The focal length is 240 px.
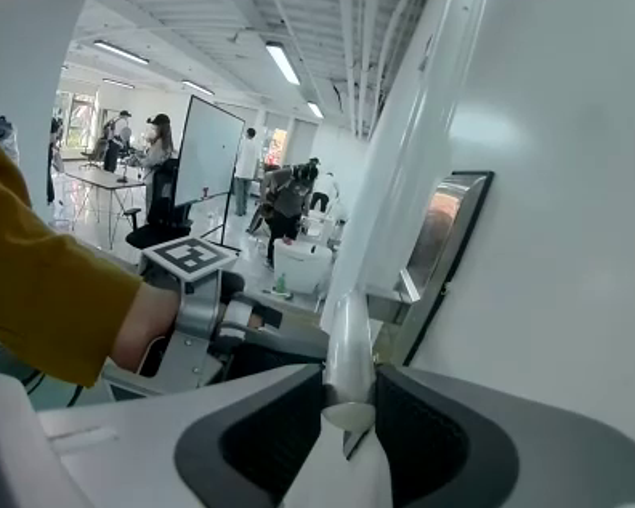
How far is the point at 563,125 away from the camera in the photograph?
0.07 m

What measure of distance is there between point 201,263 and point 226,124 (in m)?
2.49

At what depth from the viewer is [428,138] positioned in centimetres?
26.9

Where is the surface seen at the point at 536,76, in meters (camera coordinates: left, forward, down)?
(-0.123, 0.087, -0.106)

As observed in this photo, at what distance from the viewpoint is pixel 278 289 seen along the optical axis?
2.81 metres

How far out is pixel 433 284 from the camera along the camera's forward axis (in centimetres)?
15.7

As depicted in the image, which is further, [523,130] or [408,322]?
[408,322]

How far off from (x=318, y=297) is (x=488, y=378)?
111.24 inches

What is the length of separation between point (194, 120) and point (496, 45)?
2.11m

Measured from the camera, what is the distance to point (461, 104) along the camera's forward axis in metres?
0.20

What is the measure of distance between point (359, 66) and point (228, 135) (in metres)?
1.50

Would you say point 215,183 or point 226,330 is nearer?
point 226,330

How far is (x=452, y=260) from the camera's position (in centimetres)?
14.7

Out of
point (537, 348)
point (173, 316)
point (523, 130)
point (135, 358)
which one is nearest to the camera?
point (537, 348)

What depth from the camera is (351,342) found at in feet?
0.39

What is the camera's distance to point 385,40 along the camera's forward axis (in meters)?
1.35

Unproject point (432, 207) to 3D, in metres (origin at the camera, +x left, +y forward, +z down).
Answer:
(-0.099, 0.193, -0.041)

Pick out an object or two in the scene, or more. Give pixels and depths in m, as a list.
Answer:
- door handle (353, 329): 0.126 m
